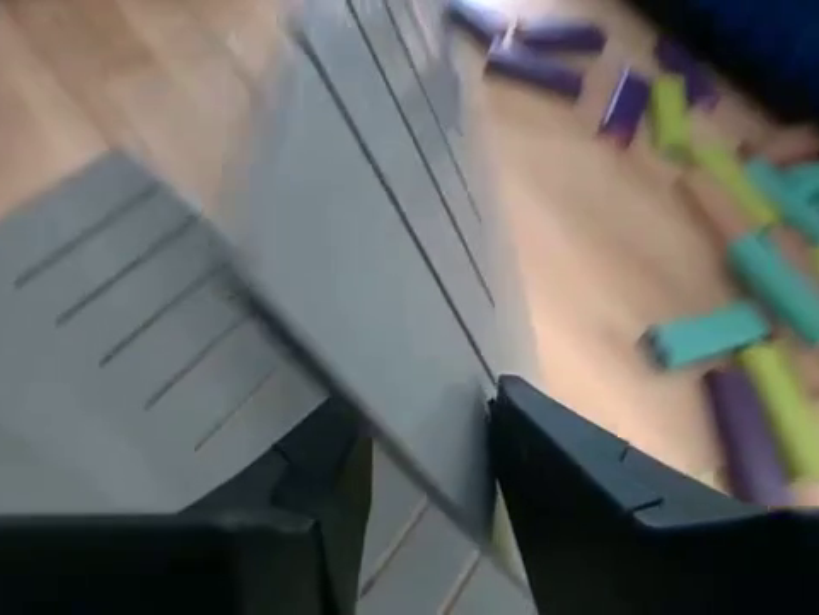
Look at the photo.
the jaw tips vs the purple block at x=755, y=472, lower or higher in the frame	Higher.
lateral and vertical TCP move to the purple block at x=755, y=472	0.182m to the right and 0.124m down.
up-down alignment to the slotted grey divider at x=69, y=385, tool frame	0.069m down.
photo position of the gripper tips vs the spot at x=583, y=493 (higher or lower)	Higher.
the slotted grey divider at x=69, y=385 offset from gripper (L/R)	0.160m to the left.
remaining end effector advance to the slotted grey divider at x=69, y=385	0.133m.
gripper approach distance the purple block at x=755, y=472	0.141m.
